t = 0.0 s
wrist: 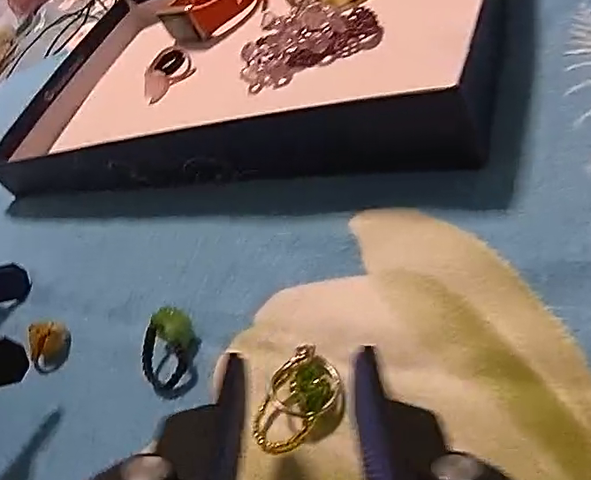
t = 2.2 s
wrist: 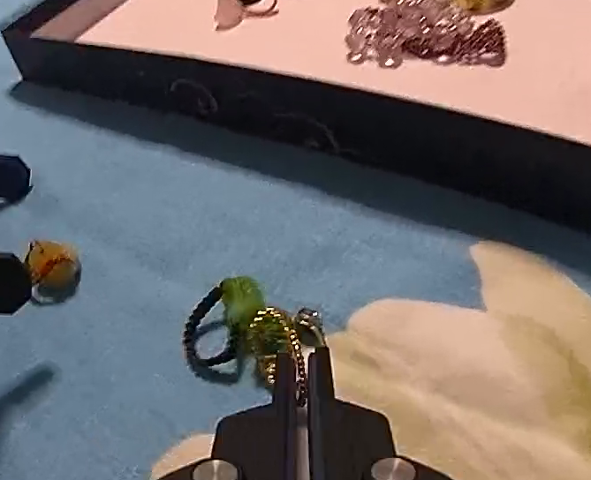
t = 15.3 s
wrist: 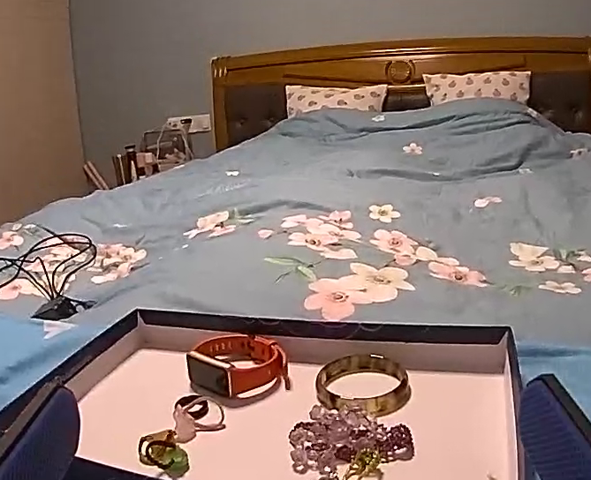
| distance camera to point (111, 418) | 13.3 inches |
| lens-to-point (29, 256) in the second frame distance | 6.6 inches |
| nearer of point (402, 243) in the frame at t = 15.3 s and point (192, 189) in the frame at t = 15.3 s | point (402, 243) in the frame at t = 15.3 s |
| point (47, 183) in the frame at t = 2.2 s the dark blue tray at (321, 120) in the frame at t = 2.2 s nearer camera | the dark blue tray at (321, 120) in the frame at t = 2.2 s |
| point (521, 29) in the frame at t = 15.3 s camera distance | 81.5 inches |
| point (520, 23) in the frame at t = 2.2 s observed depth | 8.9 inches |
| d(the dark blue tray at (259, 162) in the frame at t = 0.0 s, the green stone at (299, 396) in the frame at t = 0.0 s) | 3.5 inches |
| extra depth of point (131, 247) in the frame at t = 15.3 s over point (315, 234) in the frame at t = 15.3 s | 10.2 inches |
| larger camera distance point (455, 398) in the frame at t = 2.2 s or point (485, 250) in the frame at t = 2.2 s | point (485, 250) in the frame at t = 2.2 s |
